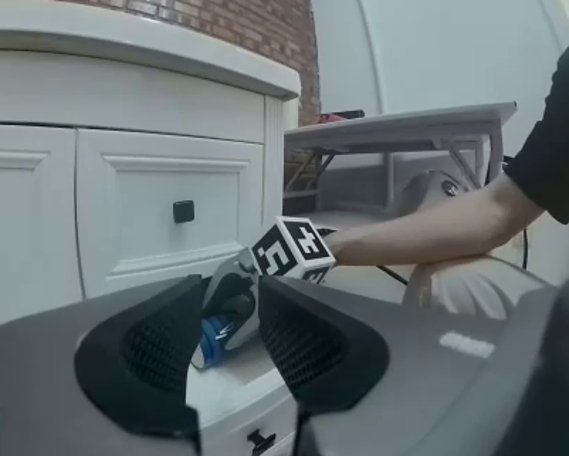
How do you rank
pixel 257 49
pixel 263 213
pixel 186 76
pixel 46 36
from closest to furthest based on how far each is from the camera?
1. pixel 46 36
2. pixel 186 76
3. pixel 263 213
4. pixel 257 49

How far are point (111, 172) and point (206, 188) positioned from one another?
0.467 feet

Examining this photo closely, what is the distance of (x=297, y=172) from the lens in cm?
108.0

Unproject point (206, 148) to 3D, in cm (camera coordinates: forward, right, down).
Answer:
(29.3, -11.6, -12.0)

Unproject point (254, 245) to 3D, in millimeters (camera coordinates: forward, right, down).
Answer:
(254, -34, 20)

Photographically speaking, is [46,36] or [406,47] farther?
[406,47]

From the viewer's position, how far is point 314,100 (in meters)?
1.29

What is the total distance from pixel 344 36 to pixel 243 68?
1.46 meters

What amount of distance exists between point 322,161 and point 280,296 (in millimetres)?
1166

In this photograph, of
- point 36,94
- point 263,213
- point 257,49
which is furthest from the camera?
point 257,49

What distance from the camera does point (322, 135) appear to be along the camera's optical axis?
26.33 inches

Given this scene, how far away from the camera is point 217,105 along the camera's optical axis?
292mm

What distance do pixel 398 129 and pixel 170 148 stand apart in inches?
21.97

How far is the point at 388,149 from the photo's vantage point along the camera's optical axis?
2.699 ft

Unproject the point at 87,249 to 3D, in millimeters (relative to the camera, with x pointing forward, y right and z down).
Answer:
(202, -242, 41)

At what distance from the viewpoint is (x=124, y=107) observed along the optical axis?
0.634 ft

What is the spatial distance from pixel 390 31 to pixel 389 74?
307 mm

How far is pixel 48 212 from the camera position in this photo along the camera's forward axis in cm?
15.7

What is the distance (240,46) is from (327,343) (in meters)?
1.18

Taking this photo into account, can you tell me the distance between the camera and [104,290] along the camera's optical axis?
0.22 meters

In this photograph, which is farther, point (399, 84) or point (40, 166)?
point (399, 84)

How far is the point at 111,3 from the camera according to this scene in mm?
324

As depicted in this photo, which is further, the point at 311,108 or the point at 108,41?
the point at 311,108
